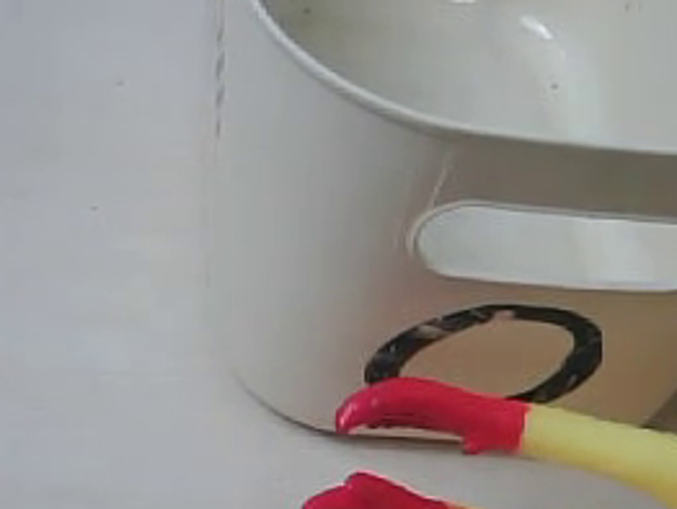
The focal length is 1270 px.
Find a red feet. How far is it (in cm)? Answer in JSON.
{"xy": [489, 422], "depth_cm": 31.8}
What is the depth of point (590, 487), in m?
0.405
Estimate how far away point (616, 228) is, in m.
0.431
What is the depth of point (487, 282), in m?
0.326
